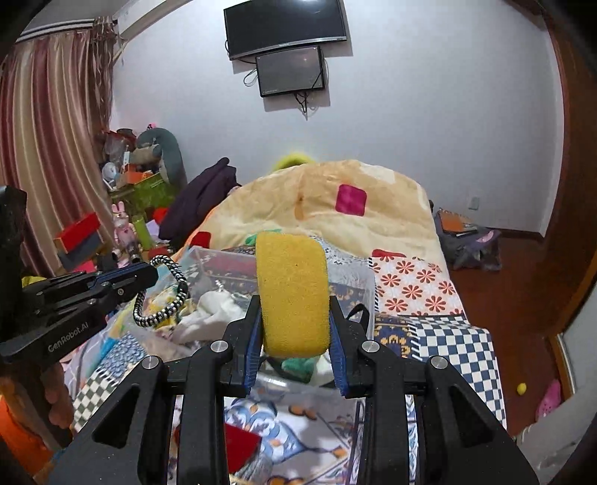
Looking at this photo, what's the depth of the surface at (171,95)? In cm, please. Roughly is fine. roughly 131 centimetres
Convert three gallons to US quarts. Three US gallons is 12 quarts.
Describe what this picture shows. A black gripper holds a yellow sponge above a clear plastic bin on a patterned bedspread, in a room with a striped curtain, piled belongings and two dark screens on a pale wall.
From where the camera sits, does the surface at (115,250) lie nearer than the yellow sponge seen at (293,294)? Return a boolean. false
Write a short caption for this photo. A gripper holds up a yellow sponge in front of a cluttered bed.
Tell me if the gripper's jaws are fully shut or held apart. The jaws are held apart, with something gripped between them.
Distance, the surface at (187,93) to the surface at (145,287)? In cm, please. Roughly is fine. roughly 176 centimetres
